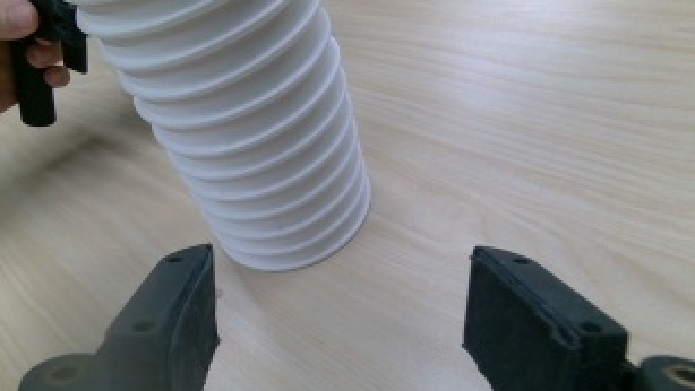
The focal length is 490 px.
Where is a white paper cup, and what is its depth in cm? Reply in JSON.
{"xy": [220, 48], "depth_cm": 15.7}
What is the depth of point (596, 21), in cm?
29.4
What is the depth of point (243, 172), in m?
0.194
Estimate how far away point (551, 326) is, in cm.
7.6
